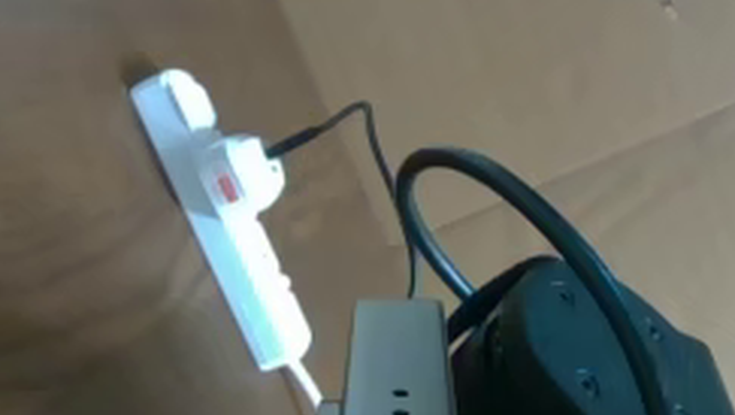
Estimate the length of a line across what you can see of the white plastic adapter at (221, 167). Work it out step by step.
True size ≈ 20.4 cm
Opposite edges: (174, 69), (307, 345)
Apparent size = √((307 - 174)² + (345 - 69)²) = 306 px
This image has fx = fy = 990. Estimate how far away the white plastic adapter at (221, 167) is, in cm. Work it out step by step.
Distance from the camera = focal length · true size / apparent size = 990 · 20.4 / 306 = 66.0 cm
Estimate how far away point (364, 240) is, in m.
1.012
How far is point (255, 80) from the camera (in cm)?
87.9
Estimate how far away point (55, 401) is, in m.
0.444
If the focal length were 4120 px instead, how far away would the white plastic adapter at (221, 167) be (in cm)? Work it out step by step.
Distance from the camera = focal length · true size / apparent size = 4120 · 20.4 / 306 = 274.7 cm
